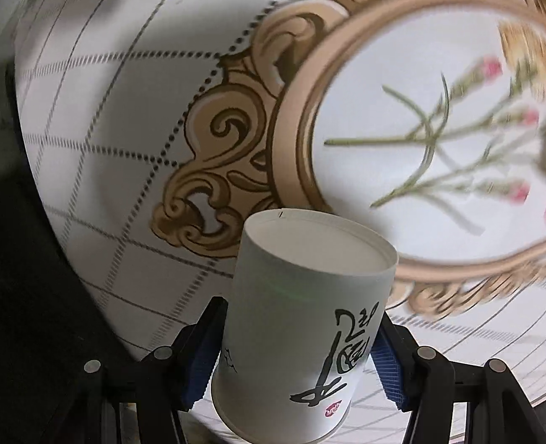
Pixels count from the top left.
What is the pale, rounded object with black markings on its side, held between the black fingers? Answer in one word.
Cup
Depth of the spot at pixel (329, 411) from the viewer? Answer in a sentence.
In this image, the depth of the spot at pixel (329, 411) is roughly 8.2 centimeters.
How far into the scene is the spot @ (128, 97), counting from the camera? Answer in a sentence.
Relative to the camera, the spot @ (128, 97) sits at a depth of 8.6 centimeters.
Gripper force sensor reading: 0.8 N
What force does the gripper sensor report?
0.8 N
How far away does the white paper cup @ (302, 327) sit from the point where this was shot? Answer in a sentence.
Along the camera's viewing axis, the white paper cup @ (302, 327) is 7.0 centimeters out.
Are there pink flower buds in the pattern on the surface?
Yes, there are.
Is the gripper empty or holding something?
Holding something
